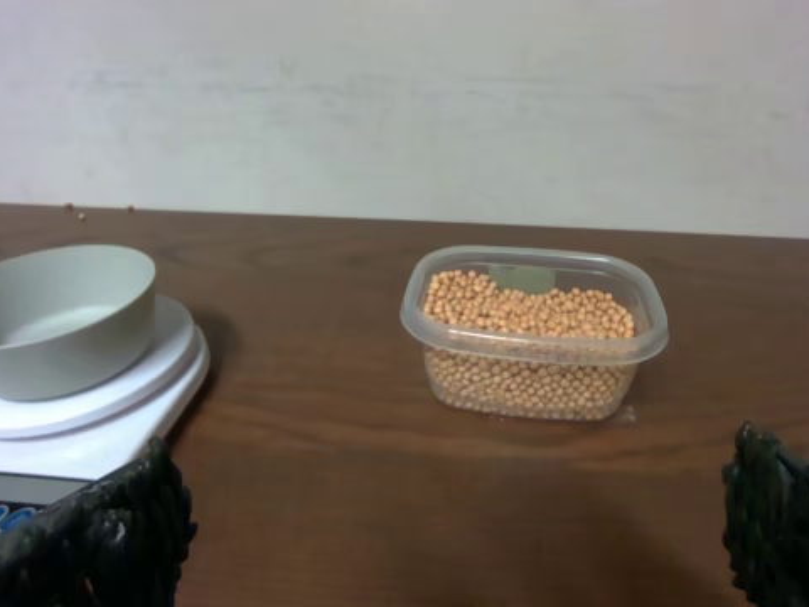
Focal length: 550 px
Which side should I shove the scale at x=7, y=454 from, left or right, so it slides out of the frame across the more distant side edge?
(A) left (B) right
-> A
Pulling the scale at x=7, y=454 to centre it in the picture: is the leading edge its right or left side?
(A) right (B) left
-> A
